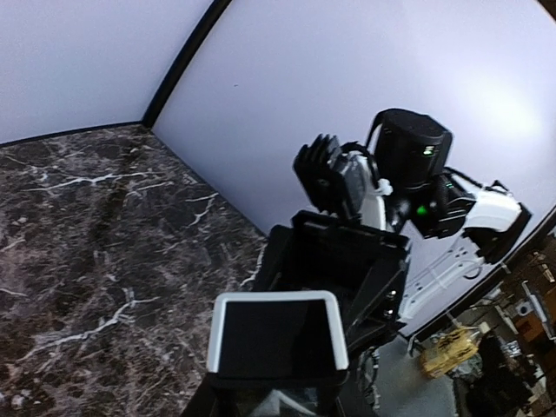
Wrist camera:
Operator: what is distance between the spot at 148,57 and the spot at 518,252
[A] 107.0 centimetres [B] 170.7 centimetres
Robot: [A]
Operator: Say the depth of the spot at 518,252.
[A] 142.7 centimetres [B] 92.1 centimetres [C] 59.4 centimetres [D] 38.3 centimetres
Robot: [C]
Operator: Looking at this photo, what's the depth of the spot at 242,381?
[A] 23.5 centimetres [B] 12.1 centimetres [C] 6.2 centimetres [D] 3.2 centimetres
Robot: [C]
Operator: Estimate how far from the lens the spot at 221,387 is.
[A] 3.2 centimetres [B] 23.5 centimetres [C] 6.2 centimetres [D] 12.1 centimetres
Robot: [C]
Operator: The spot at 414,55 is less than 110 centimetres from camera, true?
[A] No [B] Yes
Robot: [B]
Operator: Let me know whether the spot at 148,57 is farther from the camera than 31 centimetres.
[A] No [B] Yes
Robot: [B]
